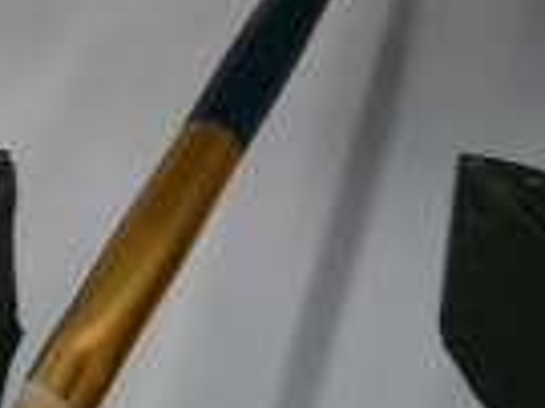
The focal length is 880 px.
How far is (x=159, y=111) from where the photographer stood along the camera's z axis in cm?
19.8

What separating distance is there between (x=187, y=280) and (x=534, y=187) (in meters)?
0.10

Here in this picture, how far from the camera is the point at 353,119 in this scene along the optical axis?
0.662 feet

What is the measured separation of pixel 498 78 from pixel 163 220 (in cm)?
13.4

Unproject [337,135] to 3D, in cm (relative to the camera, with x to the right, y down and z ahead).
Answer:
(1.4, -1.5, 20.0)

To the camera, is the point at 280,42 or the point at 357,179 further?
the point at 357,179

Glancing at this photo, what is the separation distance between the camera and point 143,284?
0.09 m

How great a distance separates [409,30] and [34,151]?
0.09 metres

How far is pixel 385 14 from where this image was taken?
0.21 metres

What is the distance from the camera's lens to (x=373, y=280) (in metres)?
0.19

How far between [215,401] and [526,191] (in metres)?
0.11

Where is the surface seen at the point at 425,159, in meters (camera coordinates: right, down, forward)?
(0.033, -0.010, 0.201)

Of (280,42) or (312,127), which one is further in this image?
(312,127)

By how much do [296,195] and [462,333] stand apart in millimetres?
95

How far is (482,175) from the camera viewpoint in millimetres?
101

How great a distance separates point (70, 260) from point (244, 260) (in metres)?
0.04

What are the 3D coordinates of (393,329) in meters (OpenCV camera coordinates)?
(0.025, 0.027, 0.192)

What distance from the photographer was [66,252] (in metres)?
0.19

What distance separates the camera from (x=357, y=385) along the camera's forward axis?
18.8 cm

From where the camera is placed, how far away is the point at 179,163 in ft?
0.32

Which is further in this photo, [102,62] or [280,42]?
[102,62]
